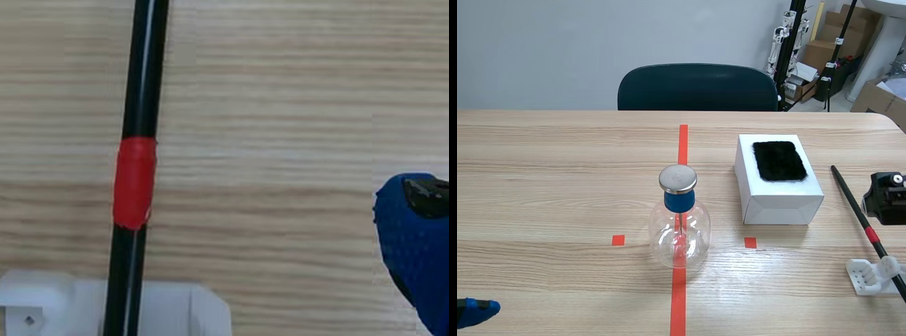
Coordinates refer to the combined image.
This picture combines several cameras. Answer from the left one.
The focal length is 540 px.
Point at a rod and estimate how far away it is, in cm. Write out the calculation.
Pixel: (143, 52)
Edges: (116, 173), (152, 177)
Span in pixels = sqrt((152 - 116)^2 + (177 - 173)^2) = 36 px
Real span ≈ 1.2 cm
Depth = focal length * real span / span in pixels = 540 * 1.2 / 36 = 18.0 cm
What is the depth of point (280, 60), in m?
0.209
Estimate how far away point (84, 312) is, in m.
0.199
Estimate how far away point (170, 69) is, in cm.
20.8
